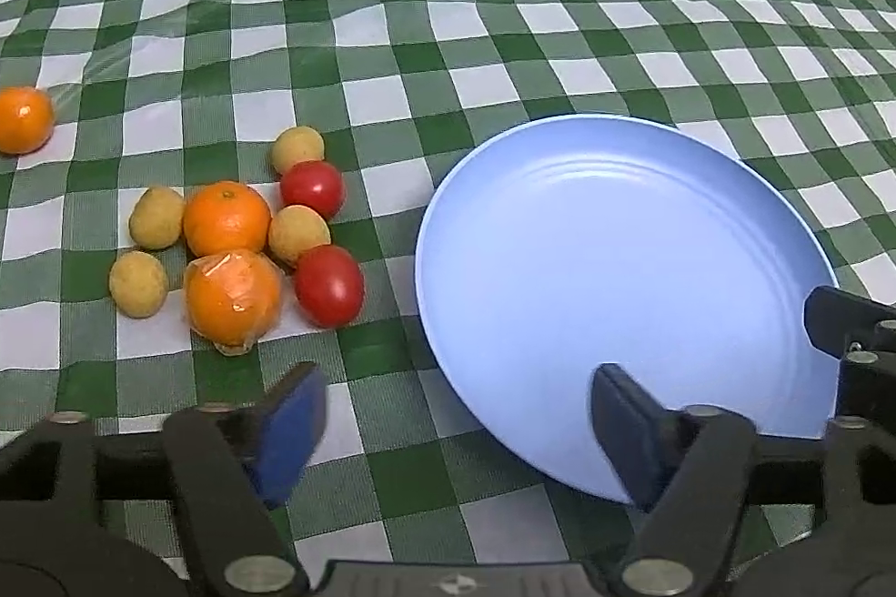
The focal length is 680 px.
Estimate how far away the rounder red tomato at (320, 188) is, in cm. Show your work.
Real size ≈ 3.1 cm
Edges: (281, 176), (345, 197)
Size in the image = √((345 - 281)² + (197 - 176)²) = 67 px
Distance = focal length × real size / size in the image = 680 × 3.1 / 67 = 31.5 cm
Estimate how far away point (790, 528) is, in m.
0.233
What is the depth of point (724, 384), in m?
0.271
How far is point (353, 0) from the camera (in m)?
0.406
